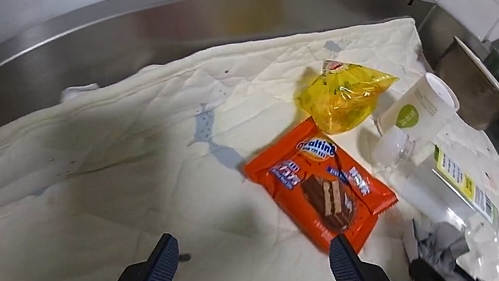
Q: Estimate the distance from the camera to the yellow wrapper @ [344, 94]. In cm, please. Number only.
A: 24.3
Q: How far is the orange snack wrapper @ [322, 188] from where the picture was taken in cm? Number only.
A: 20.4
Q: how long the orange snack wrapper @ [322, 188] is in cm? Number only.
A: 10.8
